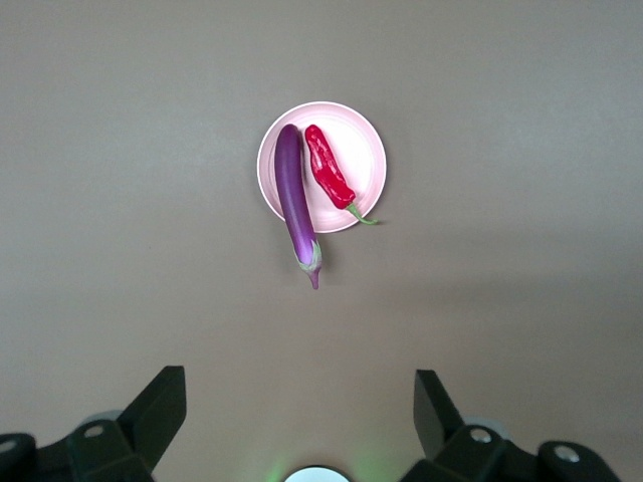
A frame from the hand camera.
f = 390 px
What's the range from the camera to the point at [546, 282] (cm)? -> 63.0 cm.
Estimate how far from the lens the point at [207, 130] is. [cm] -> 62.0 cm.
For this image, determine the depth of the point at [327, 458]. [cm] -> 69.9 cm.
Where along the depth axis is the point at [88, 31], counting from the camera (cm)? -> 60.4 cm.
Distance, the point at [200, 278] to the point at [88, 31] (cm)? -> 42.6 cm.
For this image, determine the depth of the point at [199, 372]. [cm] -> 68.8 cm.
